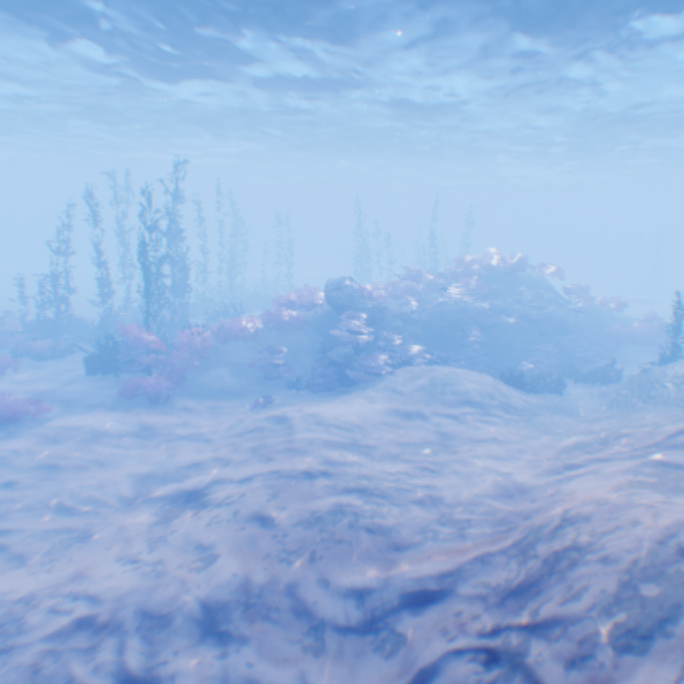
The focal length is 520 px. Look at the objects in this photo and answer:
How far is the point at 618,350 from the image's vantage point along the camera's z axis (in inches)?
956

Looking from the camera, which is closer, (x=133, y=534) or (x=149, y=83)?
(x=133, y=534)

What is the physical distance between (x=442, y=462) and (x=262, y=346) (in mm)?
10668

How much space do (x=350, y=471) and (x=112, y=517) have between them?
4.48m

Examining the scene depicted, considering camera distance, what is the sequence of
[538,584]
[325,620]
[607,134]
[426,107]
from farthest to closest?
[607,134] → [426,107] → [325,620] → [538,584]

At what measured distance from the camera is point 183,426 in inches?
583

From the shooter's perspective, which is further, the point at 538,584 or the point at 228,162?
the point at 228,162

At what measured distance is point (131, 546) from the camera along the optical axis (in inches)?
339

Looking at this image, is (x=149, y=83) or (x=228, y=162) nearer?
(x=149, y=83)

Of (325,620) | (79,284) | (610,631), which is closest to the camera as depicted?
(610,631)

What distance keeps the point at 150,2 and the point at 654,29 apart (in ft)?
54.9

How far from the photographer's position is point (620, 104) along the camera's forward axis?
26026mm

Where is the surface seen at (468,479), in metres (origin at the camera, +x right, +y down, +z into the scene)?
(2.30, 2.43, 9.56)

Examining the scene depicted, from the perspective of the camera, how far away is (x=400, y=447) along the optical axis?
38.7ft

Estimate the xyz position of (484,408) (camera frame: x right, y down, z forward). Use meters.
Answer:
(3.90, 1.75, 14.21)

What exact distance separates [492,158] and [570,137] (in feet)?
40.1

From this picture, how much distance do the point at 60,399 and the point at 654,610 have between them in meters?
16.8

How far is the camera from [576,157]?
44828 millimetres

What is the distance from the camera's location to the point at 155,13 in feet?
54.2

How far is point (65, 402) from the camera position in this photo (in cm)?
1650

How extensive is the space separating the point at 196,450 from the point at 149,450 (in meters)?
1.25

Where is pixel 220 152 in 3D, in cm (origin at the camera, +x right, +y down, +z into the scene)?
(-1187, -1870, 4915)

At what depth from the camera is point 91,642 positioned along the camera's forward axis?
6622mm
